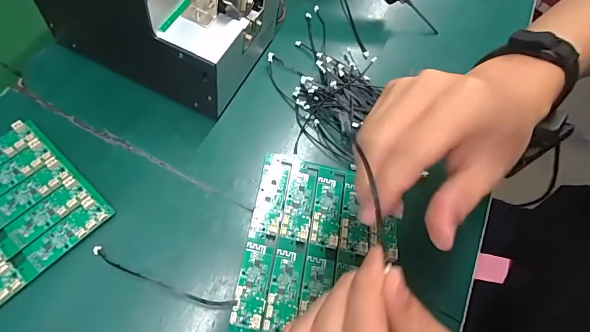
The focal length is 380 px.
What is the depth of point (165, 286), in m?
0.278
